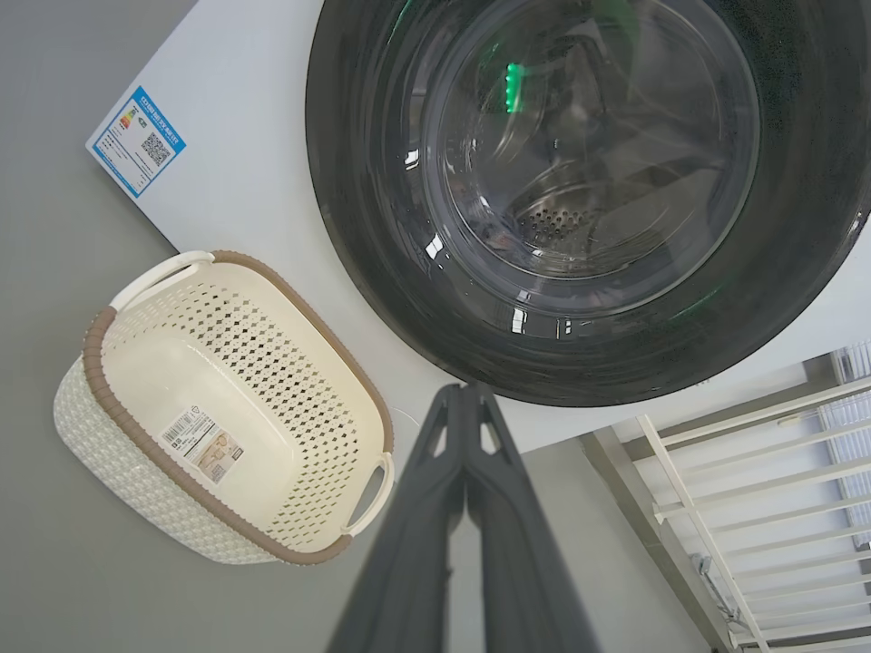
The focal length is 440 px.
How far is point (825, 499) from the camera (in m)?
1.405
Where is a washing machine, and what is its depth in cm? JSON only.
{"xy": [596, 202], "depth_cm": 41.3}
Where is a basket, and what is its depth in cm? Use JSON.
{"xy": [220, 414], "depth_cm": 47.8}
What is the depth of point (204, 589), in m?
0.396
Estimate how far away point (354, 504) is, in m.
0.434
